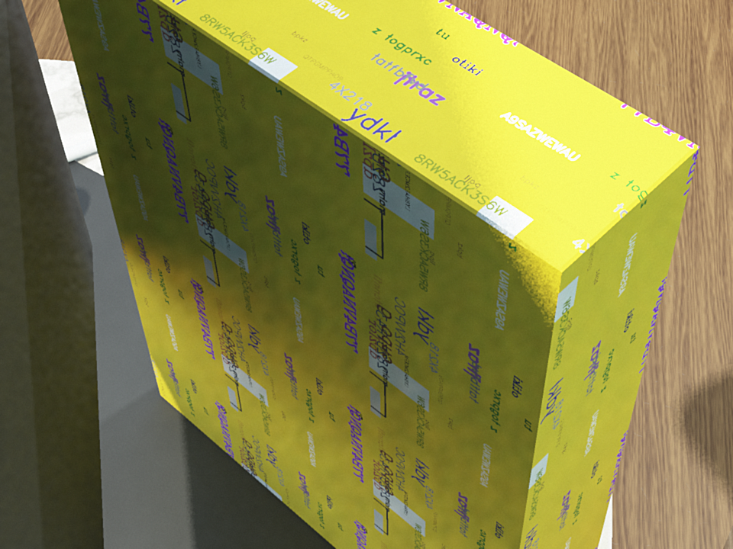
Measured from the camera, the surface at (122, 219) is 20.0 inches away.
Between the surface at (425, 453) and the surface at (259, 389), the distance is 4.0 inches.
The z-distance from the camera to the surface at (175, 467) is 23.2 inches.
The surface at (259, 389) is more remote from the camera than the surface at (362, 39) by 5.7 inches.
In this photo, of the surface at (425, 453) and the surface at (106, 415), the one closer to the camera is the surface at (425, 453).
